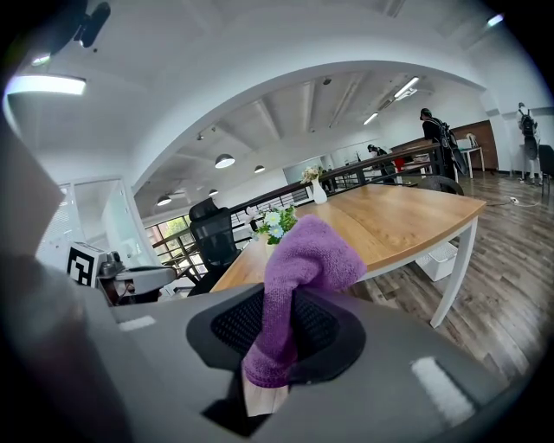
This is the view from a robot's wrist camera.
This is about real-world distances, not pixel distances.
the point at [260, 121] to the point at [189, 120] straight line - 3.49 metres
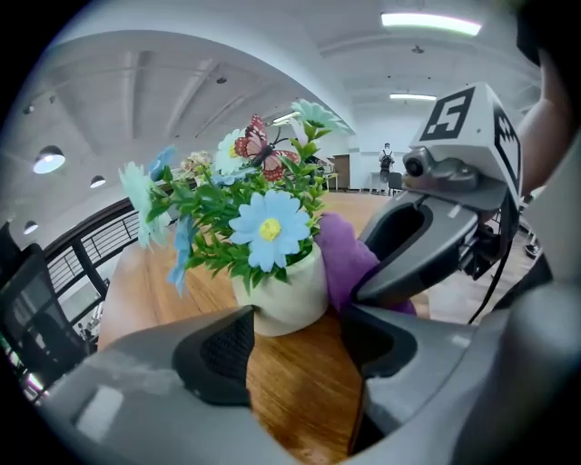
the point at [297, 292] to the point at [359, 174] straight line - 5.19 metres
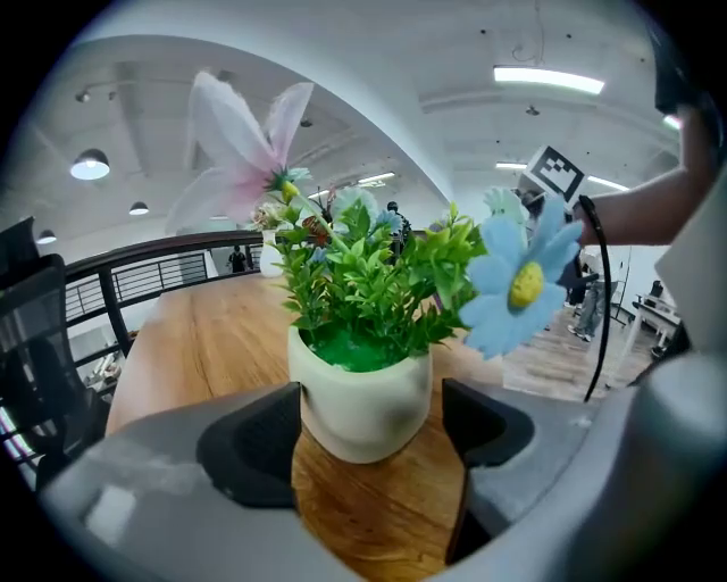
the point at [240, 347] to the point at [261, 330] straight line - 0.06 metres
